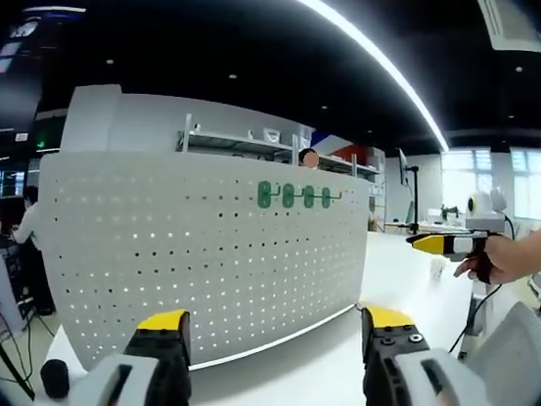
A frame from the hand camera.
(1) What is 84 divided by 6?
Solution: 84 divided by 6 is 14.
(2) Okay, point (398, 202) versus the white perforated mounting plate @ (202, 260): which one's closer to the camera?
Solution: Of point (398, 202) and the white perforated mounting plate @ (202, 260), the one in front from the camera's view is the white perforated mounting plate @ (202, 260).
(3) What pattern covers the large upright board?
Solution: Rows of small holes
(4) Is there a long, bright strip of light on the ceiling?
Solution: Yes, there is.
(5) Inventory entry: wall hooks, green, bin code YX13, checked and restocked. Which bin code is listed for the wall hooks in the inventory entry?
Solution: The bin code listed is YX13.
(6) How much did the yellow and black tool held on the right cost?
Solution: The photo can't show what it cost.
